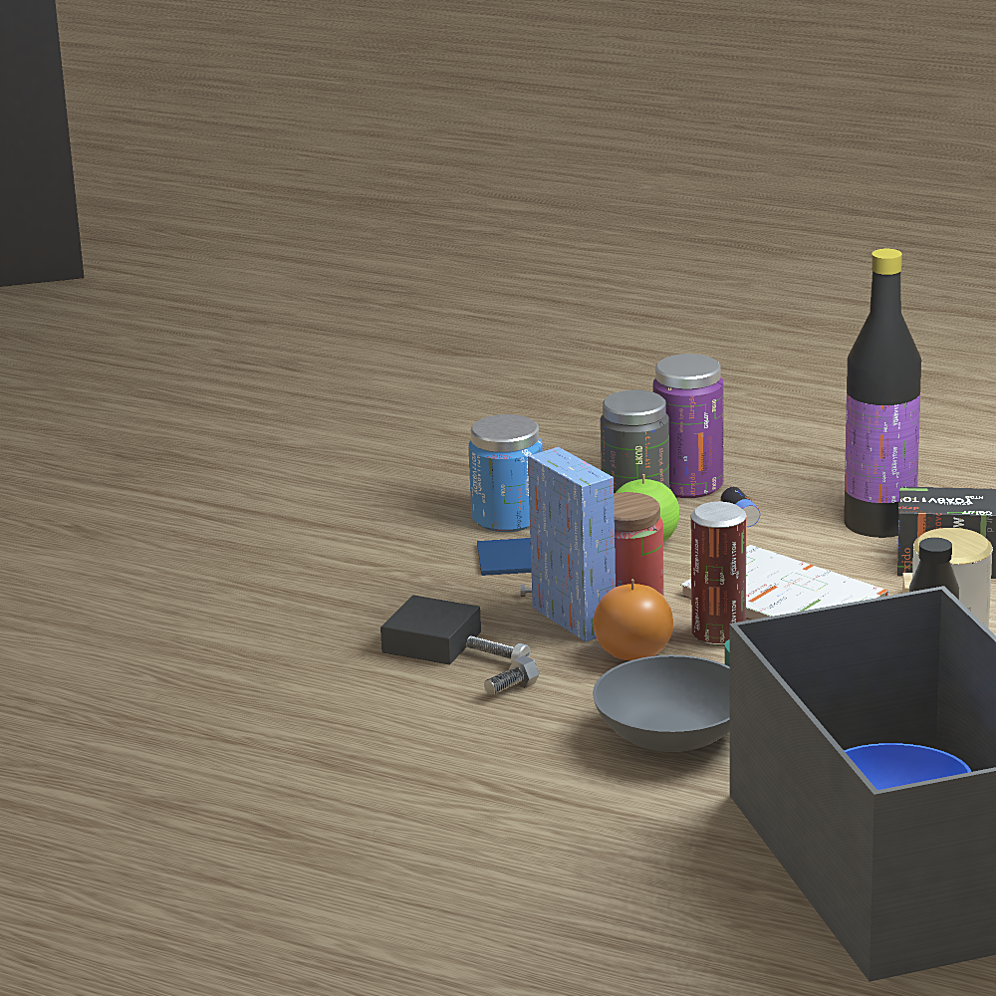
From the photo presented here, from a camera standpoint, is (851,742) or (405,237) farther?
(405,237)

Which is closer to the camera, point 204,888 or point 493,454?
point 204,888

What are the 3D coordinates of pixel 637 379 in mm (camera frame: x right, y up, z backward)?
(168, 142, -3282)

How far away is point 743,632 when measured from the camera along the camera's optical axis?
2317 mm

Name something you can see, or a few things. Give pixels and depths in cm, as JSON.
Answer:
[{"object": "bolt", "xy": [498, 648], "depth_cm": 263.8}, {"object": "bottle", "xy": [881, 407], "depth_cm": 280.3}]

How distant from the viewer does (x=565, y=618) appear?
2.70 meters

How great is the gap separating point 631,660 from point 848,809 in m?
0.45

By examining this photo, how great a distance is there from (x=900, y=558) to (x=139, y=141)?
185.0 centimetres

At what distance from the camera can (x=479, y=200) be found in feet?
12.84

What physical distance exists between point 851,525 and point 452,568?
1.388 ft

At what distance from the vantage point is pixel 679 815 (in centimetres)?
237.7

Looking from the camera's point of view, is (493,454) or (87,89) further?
(87,89)

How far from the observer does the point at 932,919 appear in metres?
2.14

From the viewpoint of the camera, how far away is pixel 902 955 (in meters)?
2.14

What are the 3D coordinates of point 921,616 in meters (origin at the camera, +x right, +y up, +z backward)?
(0.369, -0.103, -2.383)

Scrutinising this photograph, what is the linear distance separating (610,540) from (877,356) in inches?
14.29

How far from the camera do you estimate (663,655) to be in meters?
2.55

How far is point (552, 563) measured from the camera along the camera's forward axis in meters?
2.69
